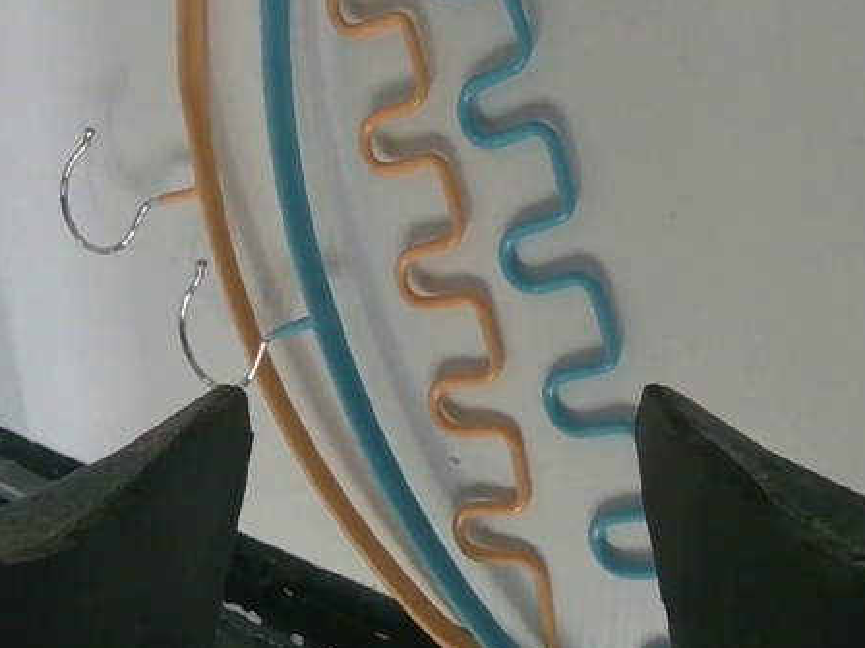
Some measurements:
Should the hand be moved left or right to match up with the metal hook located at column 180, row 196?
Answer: left
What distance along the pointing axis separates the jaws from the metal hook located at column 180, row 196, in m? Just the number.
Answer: 0.175
